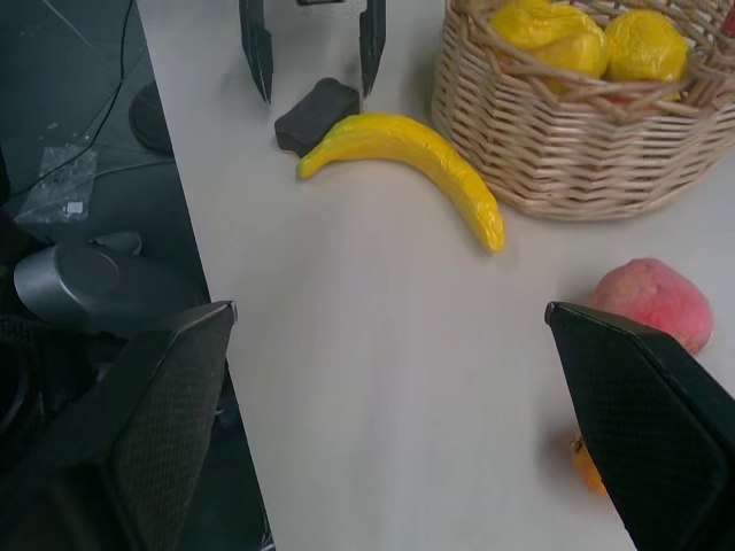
I want to know how far the spot at (x=459, y=282) is from the spot at (x=196, y=410). Use cm.
22.9 cm
the depth at the spot at (x=666, y=140) (cm)?
24.1 cm
How far is the spot at (x=698, y=101) away from the spot at (x=666, y=140) (cm)?
2.4 cm
Identify whichever of the spot at (x=611, y=465) and the spot at (x=459, y=282) lies farther from the camera.
the spot at (x=459, y=282)
How far from the spot at (x=473, y=338) is the spot at (x=611, y=465) (cm)?
19.5 cm
Depth of the spot at (x=354, y=340) from the viewer (cm)?
27.1 cm
How much distance separates the camera from the spot at (x=196, y=410) (cm)?
7.9 cm
